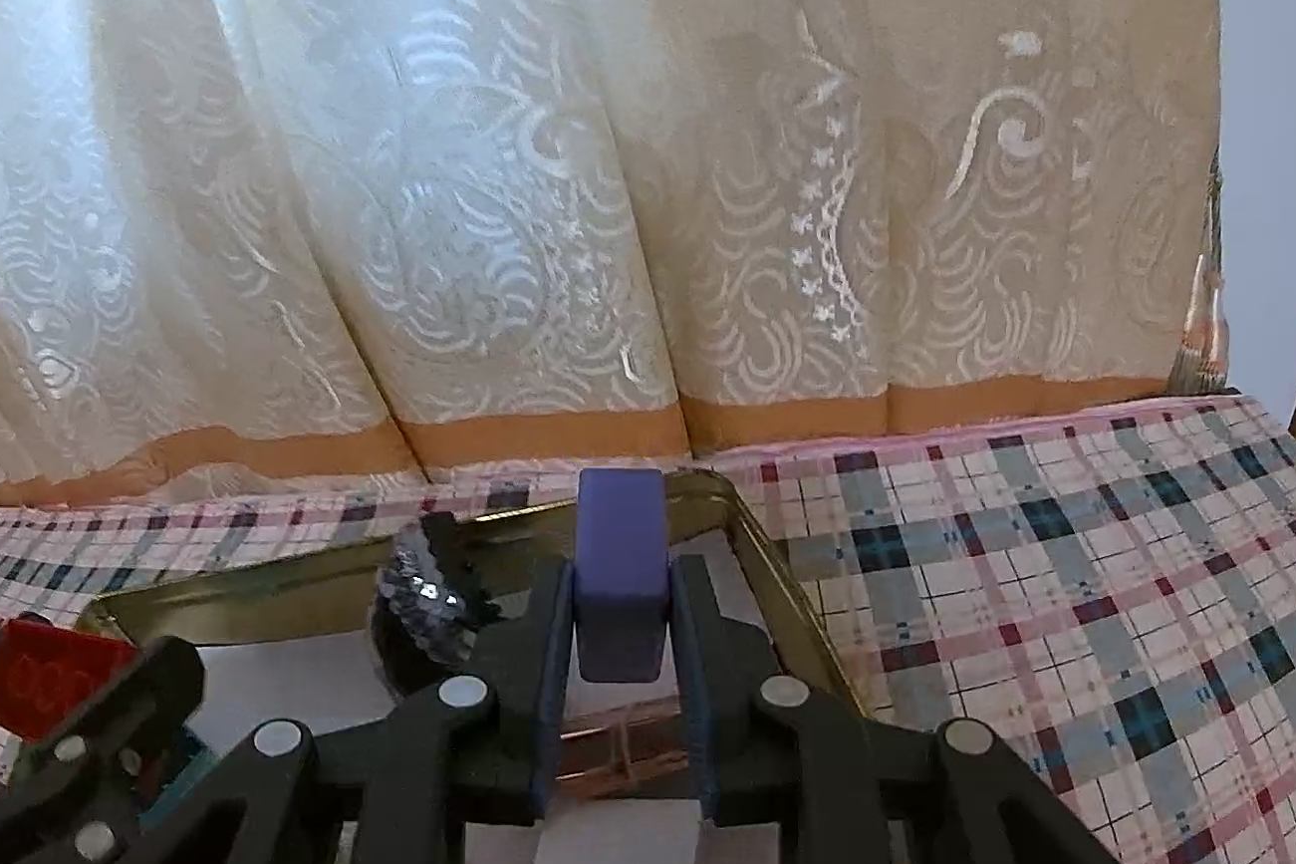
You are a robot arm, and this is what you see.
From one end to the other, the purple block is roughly 5 cm.
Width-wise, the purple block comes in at 2 cm.
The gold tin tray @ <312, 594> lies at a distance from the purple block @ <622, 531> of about 16 cm.
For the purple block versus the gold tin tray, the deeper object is the gold tin tray.
